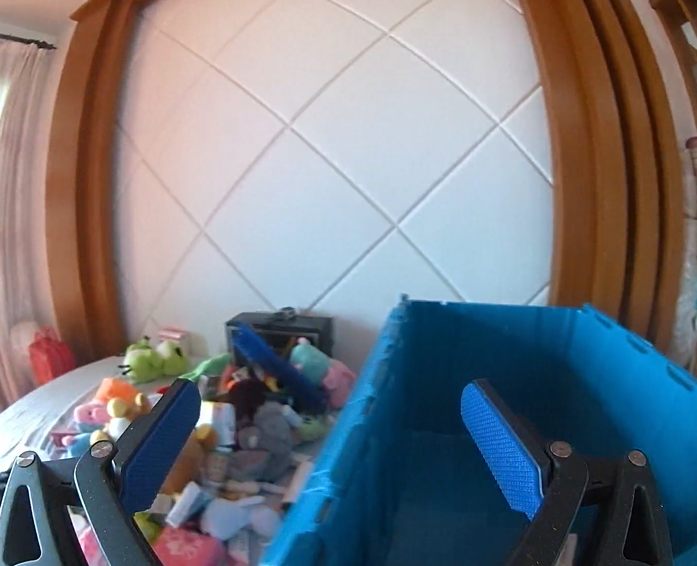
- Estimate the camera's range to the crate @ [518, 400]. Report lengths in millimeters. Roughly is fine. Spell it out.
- five hundred sixty millimetres
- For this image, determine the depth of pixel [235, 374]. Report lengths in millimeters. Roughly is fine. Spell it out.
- six hundred ninety-one millimetres
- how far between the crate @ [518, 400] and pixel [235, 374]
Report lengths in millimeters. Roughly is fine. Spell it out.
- six hundred thirty-three millimetres
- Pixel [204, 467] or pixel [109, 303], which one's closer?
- pixel [204, 467]
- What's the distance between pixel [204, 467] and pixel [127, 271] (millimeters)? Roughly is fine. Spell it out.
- nine hundred twenty-four millimetres
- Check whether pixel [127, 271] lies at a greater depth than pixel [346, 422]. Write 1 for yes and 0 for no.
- 1
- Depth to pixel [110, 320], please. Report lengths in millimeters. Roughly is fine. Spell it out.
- nine hundred thirty-three millimetres
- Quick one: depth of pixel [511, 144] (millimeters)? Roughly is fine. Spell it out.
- seven hundred twenty-six millimetres
